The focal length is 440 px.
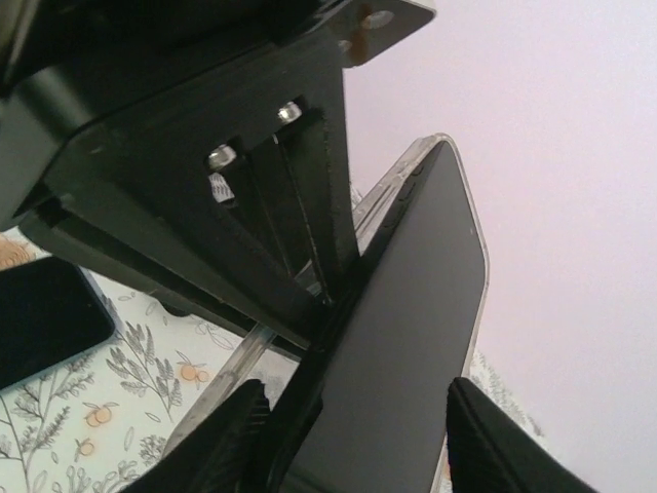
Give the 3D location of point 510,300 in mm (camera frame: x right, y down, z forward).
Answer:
(215, 64, 506)

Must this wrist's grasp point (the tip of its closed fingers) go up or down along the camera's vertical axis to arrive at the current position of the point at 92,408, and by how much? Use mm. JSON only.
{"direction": "down", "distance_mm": 65}

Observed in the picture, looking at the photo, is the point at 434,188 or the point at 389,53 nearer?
the point at 434,188

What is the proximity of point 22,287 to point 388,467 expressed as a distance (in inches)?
10.81

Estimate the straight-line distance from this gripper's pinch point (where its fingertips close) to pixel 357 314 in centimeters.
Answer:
2.0

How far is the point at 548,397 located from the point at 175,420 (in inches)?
17.05

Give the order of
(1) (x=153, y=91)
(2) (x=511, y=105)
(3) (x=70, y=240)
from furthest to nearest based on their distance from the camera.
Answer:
(2) (x=511, y=105), (3) (x=70, y=240), (1) (x=153, y=91)

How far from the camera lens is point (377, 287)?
4.36 inches

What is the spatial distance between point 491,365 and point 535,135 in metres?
0.285

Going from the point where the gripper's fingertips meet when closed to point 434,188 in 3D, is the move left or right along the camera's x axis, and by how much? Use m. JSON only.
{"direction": "right", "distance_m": 0.030}

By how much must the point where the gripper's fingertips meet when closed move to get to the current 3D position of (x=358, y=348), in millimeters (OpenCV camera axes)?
(-1, -12, 5)

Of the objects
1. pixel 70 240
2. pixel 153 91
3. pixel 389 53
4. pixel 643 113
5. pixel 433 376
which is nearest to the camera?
pixel 153 91

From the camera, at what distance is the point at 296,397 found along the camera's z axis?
84 mm

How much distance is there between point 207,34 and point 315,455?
0.078 meters

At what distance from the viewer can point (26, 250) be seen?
30.6 centimetres

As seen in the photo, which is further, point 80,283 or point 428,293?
point 80,283

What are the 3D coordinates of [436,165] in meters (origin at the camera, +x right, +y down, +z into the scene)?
(0.038, -0.028, 0.154)

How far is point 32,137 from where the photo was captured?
0.221 ft

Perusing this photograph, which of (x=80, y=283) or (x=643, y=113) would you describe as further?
(x=643, y=113)

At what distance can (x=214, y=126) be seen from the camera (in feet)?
0.255

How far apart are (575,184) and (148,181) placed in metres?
0.457

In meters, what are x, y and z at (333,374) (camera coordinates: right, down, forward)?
(0.001, 0.026, 0.090)

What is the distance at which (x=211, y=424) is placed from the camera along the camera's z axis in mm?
72

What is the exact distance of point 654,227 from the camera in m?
0.401

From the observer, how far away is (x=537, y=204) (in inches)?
17.99

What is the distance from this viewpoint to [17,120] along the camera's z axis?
67 millimetres
